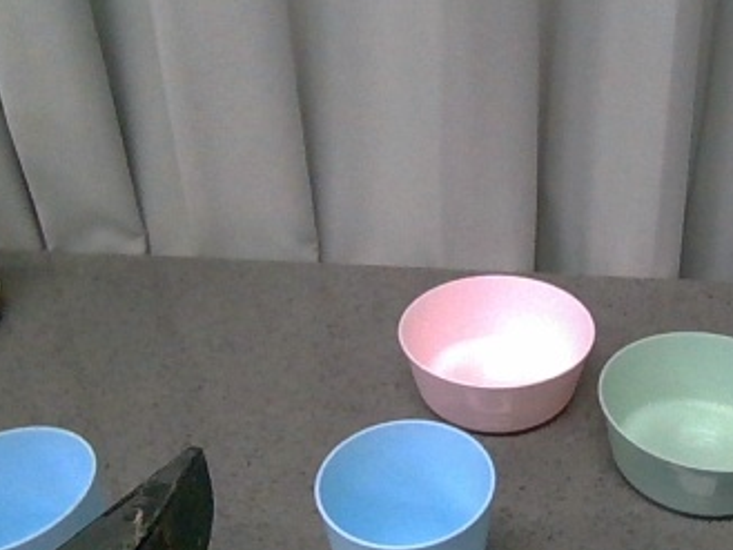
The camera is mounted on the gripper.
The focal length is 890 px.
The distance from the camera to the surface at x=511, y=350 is 585 mm.
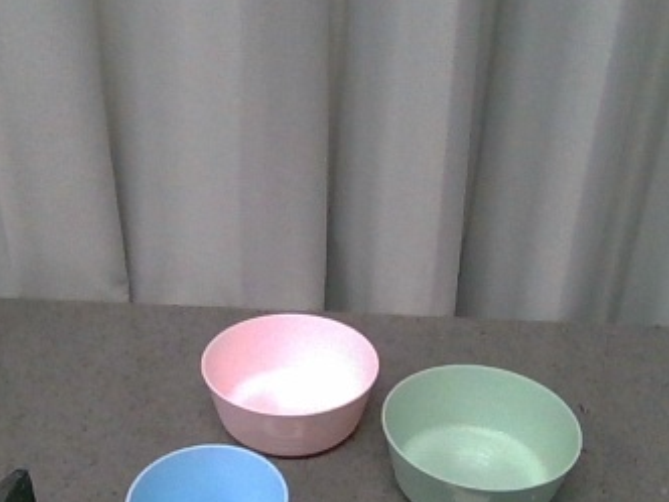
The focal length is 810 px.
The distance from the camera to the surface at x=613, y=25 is 590 mm.
